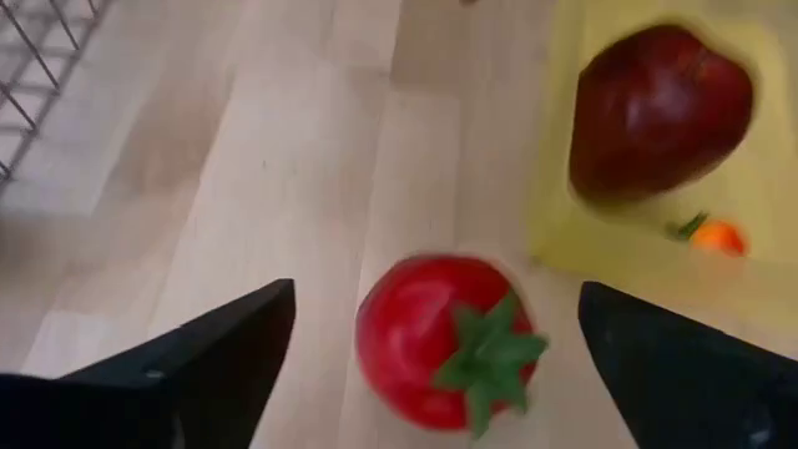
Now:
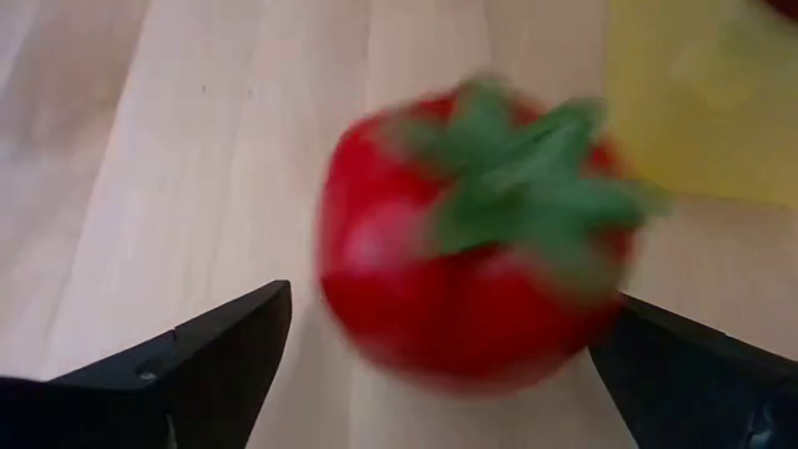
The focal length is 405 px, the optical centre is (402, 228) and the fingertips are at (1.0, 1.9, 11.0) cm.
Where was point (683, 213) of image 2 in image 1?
[554, 275]
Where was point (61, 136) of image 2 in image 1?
[163, 186]
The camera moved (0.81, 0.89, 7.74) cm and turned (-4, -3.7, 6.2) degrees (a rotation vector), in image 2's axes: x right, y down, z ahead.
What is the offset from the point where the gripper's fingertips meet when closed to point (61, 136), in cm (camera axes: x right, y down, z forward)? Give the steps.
In image 1: (163, 186)
Lens distortion: small
Without the rotation = (163, 186) rotated by (4, 3.7, -6.2) degrees = (191, 183)
Parallax in x = 191 - 61 = 130 px
Pixels from centre = 191 - 402 = -211 px
Depth = (focal length * move right - pixels from centre * move ahead) / parallax = (405 * 0.81 - (-211) * 7.74) / 130 = (328.05 - (-1633.14)) / 130 = 1961.19 / 130 = 15.1 cm
Right of the camera ≈ -12.9 cm
Down from the camera ≈ -3.5 cm
Offset = (right, down, depth) - fingertips = (-12.9, -3.5, 15.1) - (1.0, 1.9, 11.0) = (-13.9, -5.4, 4.1) cm
Is that point where the fingertips would close? no
